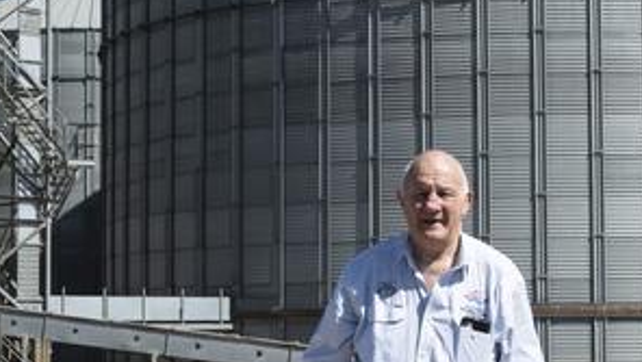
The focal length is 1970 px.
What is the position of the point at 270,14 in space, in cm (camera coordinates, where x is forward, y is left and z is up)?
(5562, 144, 473)

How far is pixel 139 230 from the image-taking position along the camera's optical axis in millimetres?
59843

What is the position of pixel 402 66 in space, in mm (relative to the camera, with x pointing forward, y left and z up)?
(53881, -2227, 3150)

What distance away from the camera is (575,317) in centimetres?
5247

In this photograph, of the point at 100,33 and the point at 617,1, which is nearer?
the point at 617,1

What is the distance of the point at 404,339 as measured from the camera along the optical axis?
7.45 m

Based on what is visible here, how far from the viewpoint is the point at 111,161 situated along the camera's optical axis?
62.3 m

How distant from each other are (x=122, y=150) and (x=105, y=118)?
244cm

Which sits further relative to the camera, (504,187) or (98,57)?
(98,57)

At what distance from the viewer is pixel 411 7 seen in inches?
2117

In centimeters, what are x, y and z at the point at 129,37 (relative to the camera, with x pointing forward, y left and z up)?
(6099, 598, 446)

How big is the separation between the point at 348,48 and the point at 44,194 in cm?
928

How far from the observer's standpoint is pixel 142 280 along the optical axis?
59.4m

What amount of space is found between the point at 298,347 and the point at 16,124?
9626 mm

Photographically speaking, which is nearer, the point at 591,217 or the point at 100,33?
the point at 591,217

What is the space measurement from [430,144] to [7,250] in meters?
11.8

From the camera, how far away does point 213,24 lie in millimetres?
57132

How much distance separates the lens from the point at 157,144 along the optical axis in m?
59.2

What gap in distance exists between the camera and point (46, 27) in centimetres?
5220

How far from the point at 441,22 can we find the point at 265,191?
7.00 meters

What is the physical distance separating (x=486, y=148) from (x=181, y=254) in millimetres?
10104
